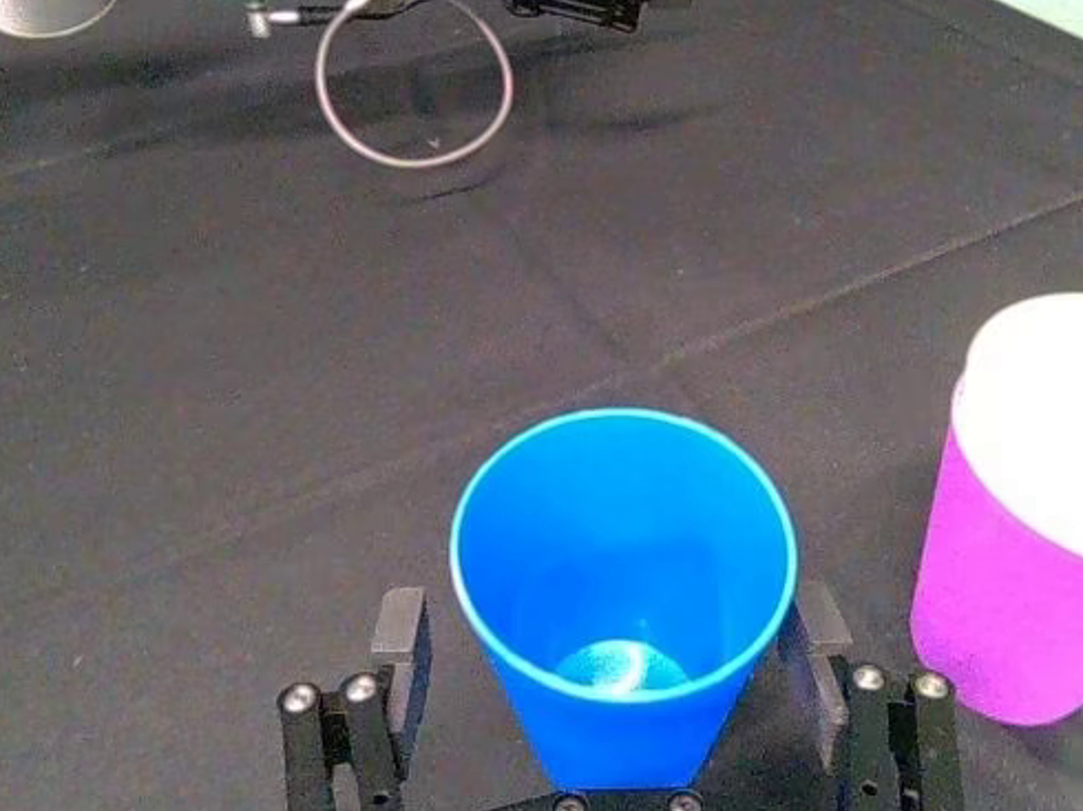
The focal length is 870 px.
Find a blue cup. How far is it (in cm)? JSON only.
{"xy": [622, 555], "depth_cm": 21.0}
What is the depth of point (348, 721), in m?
0.149
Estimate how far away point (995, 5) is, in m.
0.516
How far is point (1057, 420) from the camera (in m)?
0.171
